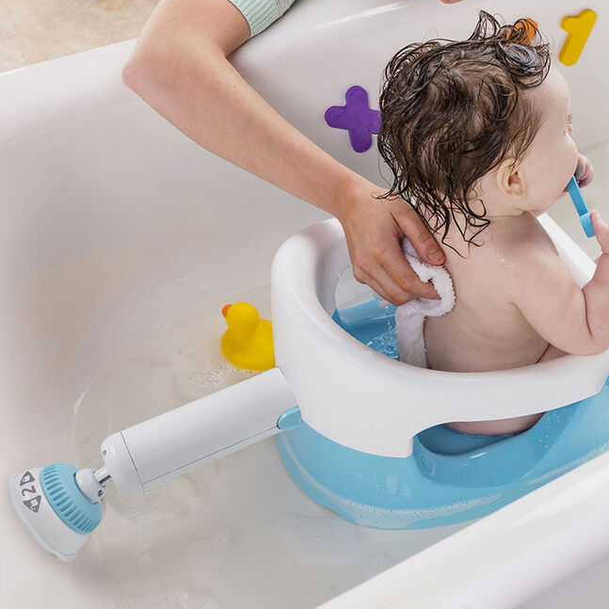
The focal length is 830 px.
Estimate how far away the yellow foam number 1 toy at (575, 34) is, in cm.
128.5
